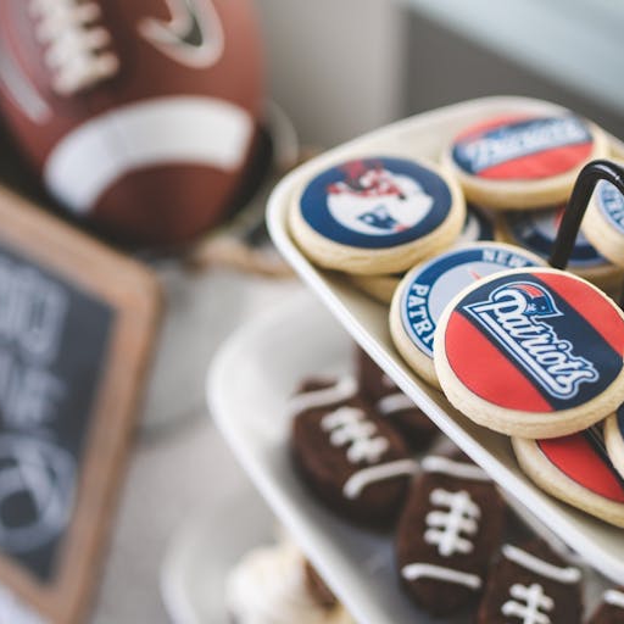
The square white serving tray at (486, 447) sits 487 mm from the camera.
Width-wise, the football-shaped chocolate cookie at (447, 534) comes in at 42 mm.
